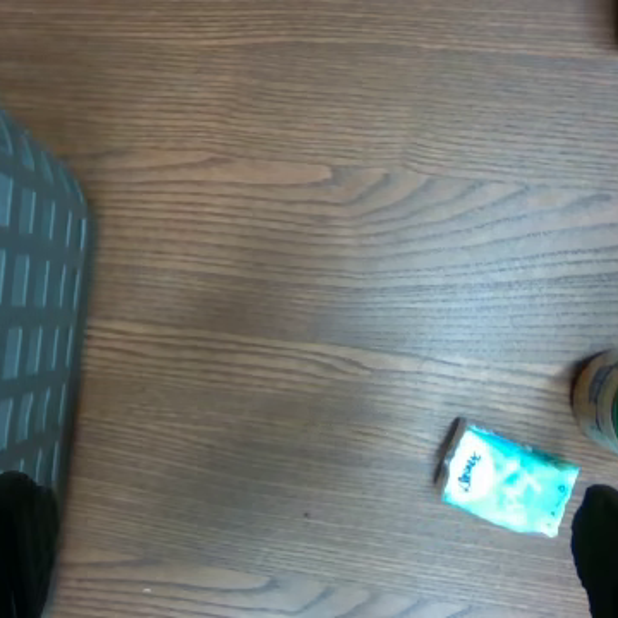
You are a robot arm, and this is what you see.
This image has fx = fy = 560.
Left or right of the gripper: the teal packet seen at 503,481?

right

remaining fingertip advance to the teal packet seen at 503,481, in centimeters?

19.1

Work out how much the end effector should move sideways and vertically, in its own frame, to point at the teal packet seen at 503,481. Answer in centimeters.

right 12.0; down 17.3

